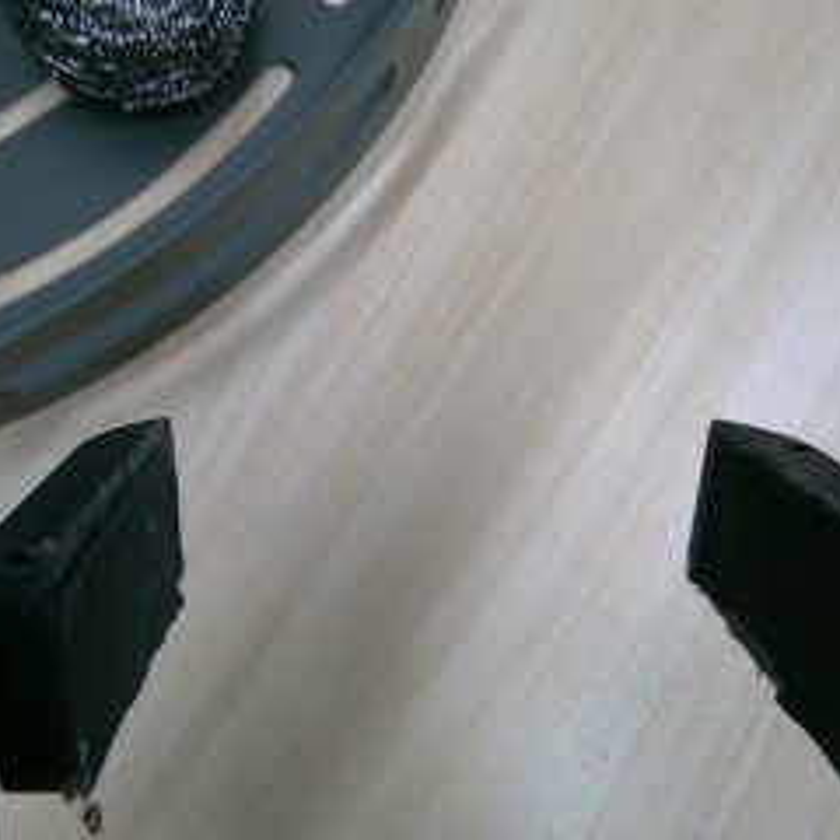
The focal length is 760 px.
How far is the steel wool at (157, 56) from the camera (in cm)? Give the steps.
Actual span ≈ 4.5 cm
Endpoints: (36, 56), (236, 56)
Span in the image = 236 - 36 = 200 px
Depth = focal length * actual span / span in the image = 760 * 4.5 / 200 = 17.1 cm
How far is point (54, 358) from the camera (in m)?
0.161
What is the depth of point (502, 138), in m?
0.196
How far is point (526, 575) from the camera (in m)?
0.177
